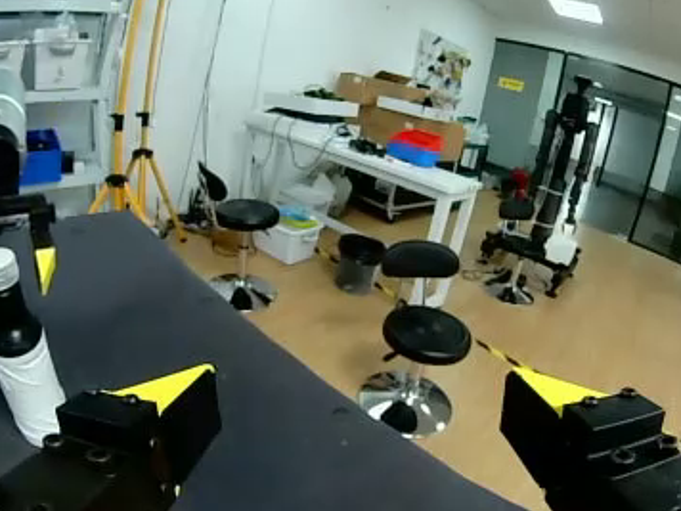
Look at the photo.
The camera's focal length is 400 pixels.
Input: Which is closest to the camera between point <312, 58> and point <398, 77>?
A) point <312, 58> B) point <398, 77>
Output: A)
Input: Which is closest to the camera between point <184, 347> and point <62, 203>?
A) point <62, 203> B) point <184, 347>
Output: B)
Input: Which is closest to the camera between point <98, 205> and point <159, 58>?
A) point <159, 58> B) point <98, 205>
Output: B)
